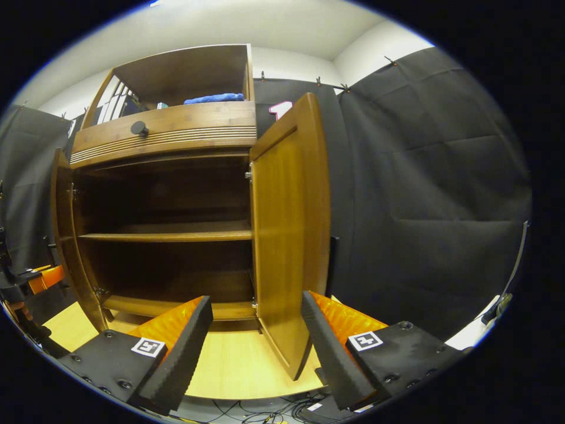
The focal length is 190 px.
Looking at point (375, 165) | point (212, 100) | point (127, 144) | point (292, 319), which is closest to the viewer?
point (292, 319)

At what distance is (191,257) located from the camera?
0.80 m

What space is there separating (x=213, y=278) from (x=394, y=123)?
1275 millimetres

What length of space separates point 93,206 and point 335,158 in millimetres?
1238

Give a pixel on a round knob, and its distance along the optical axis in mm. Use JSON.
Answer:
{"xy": [139, 126], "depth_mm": 302}

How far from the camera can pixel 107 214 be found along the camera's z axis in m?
0.48

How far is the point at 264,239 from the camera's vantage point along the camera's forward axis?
1.223 ft

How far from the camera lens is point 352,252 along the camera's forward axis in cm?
111.3

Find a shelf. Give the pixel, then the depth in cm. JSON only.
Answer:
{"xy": [161, 237], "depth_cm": 39.6}

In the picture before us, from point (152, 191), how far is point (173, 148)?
0.47 metres

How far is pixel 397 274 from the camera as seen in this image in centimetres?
78.7

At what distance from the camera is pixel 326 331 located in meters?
0.09

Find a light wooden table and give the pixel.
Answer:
(232, 364)

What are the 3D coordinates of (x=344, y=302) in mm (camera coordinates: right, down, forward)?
(450, 690, 1113)

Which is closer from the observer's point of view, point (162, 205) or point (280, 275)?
point (280, 275)

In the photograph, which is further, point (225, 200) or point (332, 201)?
point (332, 201)

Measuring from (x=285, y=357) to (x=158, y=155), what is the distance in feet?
1.95

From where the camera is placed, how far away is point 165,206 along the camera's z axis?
28.29 inches

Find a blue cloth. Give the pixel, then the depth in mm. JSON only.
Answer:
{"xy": [218, 98], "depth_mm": 421}

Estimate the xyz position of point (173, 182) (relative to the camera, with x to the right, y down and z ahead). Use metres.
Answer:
(-0.479, -0.155, 0.723)

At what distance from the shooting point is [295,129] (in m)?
0.21
